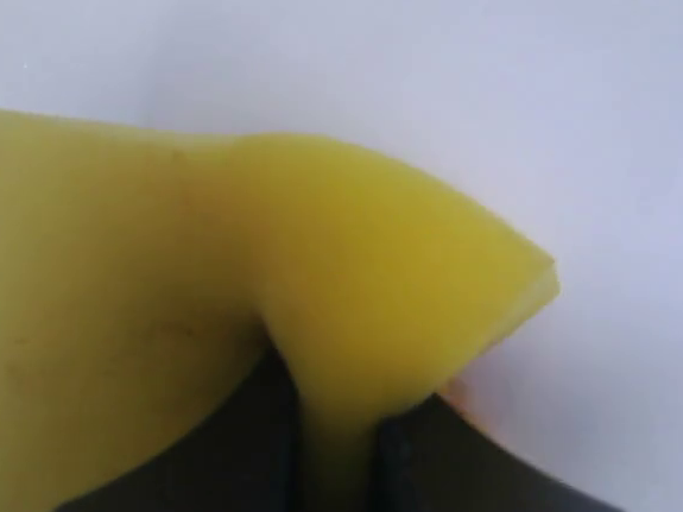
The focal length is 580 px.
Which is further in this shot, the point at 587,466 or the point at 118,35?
the point at 118,35

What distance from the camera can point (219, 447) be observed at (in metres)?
0.08

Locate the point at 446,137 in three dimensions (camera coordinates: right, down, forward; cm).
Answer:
(2.6, -2.9, 14.4)

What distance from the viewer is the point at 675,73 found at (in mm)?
128

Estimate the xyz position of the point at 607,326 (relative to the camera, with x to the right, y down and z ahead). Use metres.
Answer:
(0.061, 0.016, 0.137)

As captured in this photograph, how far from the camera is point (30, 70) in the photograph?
184 mm

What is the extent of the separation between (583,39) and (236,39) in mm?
88

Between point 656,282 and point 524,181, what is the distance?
36mm

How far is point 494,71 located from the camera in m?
0.14

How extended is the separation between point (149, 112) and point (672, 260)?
0.14m

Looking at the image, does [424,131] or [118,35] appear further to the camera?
[118,35]

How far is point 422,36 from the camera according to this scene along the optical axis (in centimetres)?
14.4

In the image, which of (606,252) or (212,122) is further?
(212,122)

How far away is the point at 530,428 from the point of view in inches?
5.61

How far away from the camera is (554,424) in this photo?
14.1 centimetres

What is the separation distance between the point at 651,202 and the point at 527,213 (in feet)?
0.08

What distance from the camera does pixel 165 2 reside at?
6.55 inches

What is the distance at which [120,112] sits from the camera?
0.574 ft

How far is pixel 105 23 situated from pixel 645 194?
0.15 meters

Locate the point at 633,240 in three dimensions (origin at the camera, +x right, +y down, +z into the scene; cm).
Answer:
(6.5, -0.4, 13.4)

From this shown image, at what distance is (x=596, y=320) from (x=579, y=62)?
5.9cm
